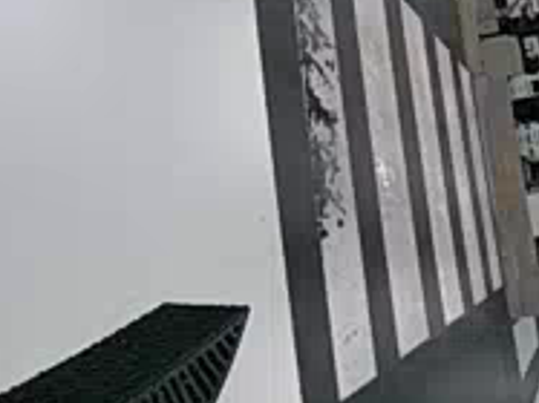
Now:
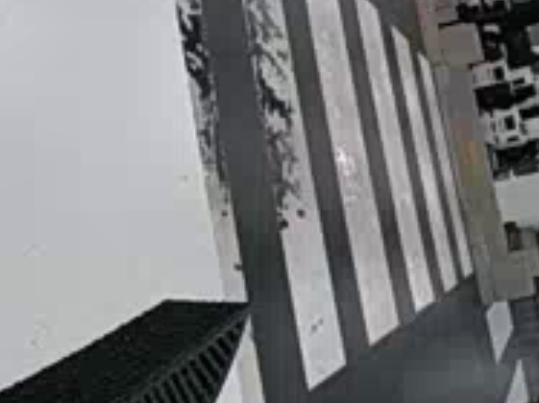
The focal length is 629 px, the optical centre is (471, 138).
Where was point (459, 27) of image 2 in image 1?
[500, 39]
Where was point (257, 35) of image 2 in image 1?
[307, 45]
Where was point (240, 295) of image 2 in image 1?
[283, 305]
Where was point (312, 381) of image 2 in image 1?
[344, 392]
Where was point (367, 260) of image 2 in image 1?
[401, 271]
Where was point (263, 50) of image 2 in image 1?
[312, 59]
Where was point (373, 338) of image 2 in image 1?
[403, 349]
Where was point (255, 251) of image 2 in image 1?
[296, 261]
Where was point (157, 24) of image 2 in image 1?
[242, 63]
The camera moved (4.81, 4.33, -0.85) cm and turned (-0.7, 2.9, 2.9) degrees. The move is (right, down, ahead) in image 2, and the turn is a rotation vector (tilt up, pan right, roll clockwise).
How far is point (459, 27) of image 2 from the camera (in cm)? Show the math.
Same point in image 1: (500, 39)
Lens distortion: small
Without the rotation = (500, 39) rotated by (0.7, -2.9, -2.9) degrees = (463, 31)
Parallax in x = 463 - 459 = 4 px, too small to triangulate
Estimated depth: about 692.3 cm
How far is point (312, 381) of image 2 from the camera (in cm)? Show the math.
Same point in image 1: (344, 392)
Lens distortion: small
Without the rotation = (344, 392) rotated by (0.7, -2.9, -2.9) degrees = (324, 393)
Parallax in x = 324 - 312 = 12 px
Pixels from centre = 324 - 471 = -147 px
Depth = (focal length * move right - pixels from centre * move ahead) / parallax = (629 * 4.81 - (-147) * (-0.85)) / 12 = (3025.49 - 124.95) / 12 = 2900.54 / 12 = 241.7 cm
